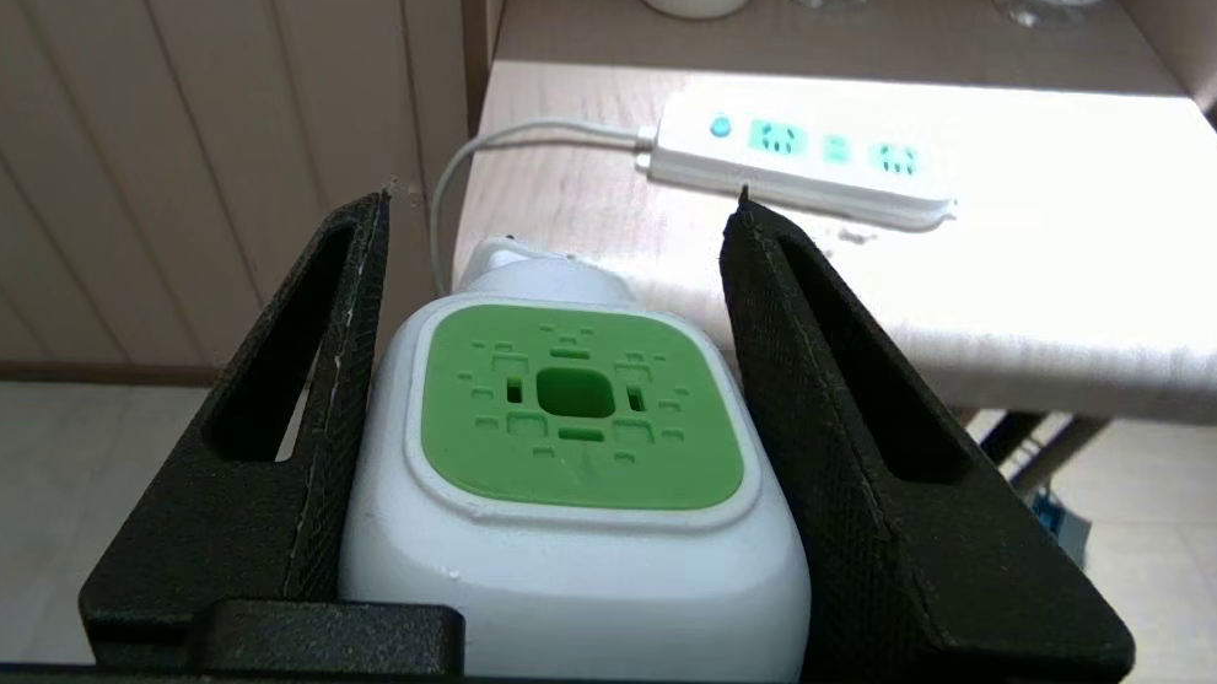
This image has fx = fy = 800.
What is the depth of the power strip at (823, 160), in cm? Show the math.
Actual span ≈ 15.8 cm
Edge pixels: (658, 128), (946, 185)
Apparent span = √((946 - 658)² + (185 - 128)²) = 294 px
Depth = focal length × actual span / apparent span = 800 × 15.8 / 294 = 43.0 cm
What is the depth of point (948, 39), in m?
0.57
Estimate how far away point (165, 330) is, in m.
1.13
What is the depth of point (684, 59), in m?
0.56
